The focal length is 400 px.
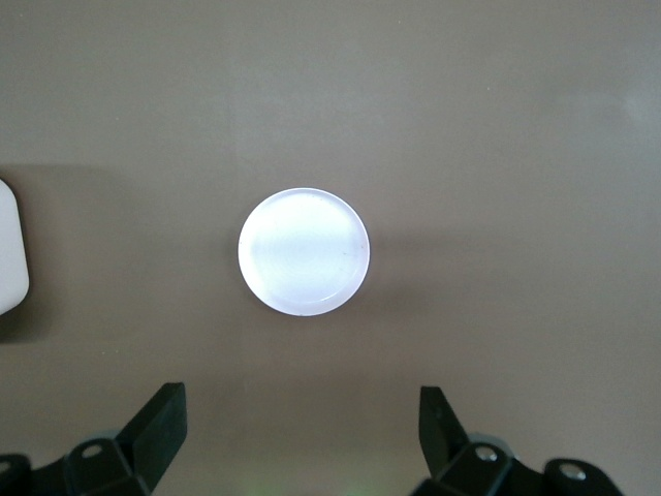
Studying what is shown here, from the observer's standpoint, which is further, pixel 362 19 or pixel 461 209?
pixel 461 209

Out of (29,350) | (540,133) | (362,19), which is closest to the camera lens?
(362,19)

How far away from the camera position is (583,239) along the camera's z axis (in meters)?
0.592

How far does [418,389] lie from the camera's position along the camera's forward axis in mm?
630

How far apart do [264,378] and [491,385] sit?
0.358 metres

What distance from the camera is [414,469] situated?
65.7 cm

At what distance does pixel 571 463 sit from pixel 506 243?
533mm

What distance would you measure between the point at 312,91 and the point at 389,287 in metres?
0.299

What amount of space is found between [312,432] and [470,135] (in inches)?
20.14

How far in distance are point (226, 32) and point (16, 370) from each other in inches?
23.07

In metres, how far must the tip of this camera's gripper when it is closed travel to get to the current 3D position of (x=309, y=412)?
0.509

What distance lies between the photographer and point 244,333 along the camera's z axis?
0.603m

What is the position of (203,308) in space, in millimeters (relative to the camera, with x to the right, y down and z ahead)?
(-192, 87, 594)

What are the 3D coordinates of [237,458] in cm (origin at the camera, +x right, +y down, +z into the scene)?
(-15.6, 33.8, 64.3)

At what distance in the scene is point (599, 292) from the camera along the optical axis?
61.0 centimetres

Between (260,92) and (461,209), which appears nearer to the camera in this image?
(260,92)

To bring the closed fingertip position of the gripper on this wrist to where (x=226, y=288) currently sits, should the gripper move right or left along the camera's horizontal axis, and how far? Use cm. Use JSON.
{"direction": "left", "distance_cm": 14.6}

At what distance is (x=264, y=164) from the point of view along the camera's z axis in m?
0.556

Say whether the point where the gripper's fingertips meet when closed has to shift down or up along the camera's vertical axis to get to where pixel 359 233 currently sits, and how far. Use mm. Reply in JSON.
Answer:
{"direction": "up", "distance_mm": 84}

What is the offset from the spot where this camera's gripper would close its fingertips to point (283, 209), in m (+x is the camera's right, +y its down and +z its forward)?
(-0.060, -0.117, 0.402)

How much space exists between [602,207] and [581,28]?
0.249 meters

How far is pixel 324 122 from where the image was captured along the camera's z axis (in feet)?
1.794

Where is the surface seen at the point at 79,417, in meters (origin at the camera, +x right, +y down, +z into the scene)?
(-0.399, 0.264, 0.621)

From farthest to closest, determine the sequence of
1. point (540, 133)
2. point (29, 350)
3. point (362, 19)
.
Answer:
1. point (29, 350)
2. point (540, 133)
3. point (362, 19)

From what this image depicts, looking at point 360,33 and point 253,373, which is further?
point 253,373

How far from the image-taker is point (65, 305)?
1.921 feet

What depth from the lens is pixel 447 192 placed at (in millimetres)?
572
